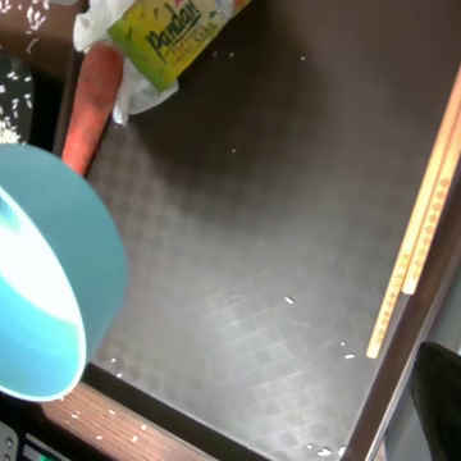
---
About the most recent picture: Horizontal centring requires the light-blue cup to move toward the right.
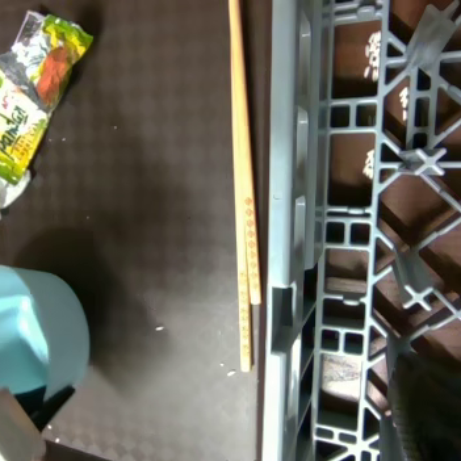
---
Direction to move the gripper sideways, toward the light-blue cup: left.
